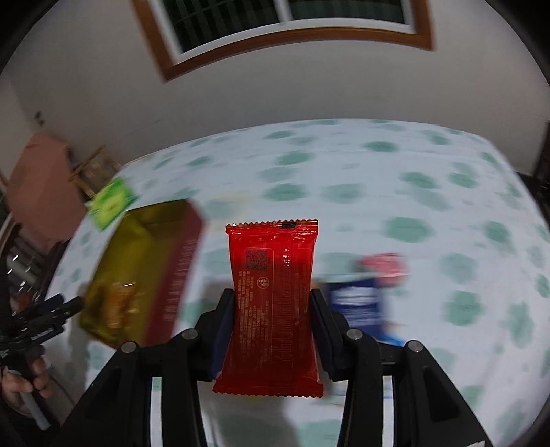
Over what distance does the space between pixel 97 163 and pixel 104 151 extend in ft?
0.389

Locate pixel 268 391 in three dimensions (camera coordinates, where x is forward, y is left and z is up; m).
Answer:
(0.085, 0.001, -0.077)

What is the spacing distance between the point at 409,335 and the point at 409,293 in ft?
0.155

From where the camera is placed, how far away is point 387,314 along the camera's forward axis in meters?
0.186

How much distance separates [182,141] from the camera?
124.2 centimetres

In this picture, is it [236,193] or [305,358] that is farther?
[236,193]

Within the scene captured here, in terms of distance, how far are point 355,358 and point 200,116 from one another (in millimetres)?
1376

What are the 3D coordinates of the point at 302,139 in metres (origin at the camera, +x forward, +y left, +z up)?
(0.421, -0.069, 0.215)

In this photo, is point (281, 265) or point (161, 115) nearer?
point (281, 265)

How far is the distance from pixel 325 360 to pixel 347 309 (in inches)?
3.82

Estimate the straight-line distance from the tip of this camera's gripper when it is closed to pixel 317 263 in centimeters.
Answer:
12.4

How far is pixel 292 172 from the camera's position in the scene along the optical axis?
1.164 ft

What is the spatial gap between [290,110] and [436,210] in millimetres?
1023

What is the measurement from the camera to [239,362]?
0.304 ft

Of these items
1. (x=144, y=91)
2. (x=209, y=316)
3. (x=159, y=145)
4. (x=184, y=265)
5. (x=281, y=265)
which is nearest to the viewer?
(x=209, y=316)

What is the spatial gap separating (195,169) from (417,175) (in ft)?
1.497

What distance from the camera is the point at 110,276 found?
294mm

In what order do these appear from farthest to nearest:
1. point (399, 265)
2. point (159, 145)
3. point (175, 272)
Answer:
1. point (159, 145)
2. point (175, 272)
3. point (399, 265)

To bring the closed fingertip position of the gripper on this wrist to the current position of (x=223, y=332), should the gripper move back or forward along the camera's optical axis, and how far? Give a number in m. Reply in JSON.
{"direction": "back", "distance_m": 0.043}

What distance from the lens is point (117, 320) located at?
242 mm

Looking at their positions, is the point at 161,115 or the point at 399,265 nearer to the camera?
the point at 399,265

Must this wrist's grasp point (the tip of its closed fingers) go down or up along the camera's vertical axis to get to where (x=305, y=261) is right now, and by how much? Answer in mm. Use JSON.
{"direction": "up", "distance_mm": 22}

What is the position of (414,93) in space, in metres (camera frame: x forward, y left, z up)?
(0.740, -0.779, 0.784)

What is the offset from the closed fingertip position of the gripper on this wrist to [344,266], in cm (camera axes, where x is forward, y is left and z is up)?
(10.2, -8.3, 0.4)

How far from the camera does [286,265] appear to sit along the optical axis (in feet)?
0.395

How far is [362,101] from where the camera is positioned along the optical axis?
878 millimetres

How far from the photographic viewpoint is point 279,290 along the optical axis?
0.368 ft
